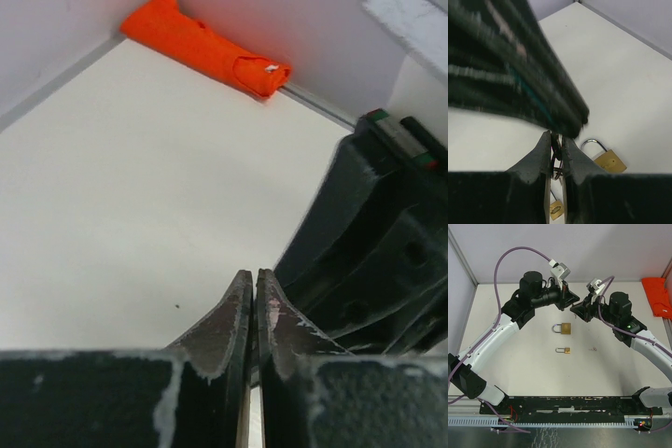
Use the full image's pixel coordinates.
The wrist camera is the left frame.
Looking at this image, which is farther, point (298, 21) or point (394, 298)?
point (298, 21)

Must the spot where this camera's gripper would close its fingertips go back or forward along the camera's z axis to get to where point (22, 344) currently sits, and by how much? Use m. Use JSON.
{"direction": "forward", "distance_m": 0.308}

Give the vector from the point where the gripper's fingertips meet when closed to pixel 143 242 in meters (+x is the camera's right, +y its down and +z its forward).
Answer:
(-0.115, 0.004, 0.384)

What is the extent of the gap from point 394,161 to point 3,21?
588mm

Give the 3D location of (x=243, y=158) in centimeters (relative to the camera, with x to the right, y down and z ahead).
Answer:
(3.2, -10.0, 62.0)

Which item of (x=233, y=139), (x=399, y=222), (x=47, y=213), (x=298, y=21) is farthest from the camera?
(x=298, y=21)

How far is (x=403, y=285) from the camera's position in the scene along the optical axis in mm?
122

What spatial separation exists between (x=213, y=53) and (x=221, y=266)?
1.268 ft

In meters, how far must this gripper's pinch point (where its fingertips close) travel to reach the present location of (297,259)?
0.02

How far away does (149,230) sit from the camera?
54.2cm

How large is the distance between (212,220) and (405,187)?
44.4 centimetres

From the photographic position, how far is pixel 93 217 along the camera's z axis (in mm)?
542

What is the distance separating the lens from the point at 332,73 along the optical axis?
0.72m

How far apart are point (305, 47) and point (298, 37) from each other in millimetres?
23

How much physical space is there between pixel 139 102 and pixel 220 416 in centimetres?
65.1

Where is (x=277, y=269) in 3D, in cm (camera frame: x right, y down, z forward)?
(2.2, 1.9, 16.4)

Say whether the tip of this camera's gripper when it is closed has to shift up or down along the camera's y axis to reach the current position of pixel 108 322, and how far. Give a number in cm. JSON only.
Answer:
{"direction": "down", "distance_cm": 9.5}

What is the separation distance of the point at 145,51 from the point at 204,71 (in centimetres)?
10.8

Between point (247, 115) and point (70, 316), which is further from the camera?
point (247, 115)

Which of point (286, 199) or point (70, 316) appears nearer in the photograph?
point (70, 316)

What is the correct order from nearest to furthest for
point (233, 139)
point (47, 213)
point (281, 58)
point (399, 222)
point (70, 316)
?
point (399, 222) < point (70, 316) < point (47, 213) < point (233, 139) < point (281, 58)

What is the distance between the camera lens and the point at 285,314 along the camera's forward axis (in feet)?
0.32

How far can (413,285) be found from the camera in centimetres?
11.9

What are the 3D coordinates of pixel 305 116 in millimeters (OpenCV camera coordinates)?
(141, -185, 685)

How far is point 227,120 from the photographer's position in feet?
2.15

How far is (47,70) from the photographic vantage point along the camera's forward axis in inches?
25.30

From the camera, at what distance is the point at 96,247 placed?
0.52m
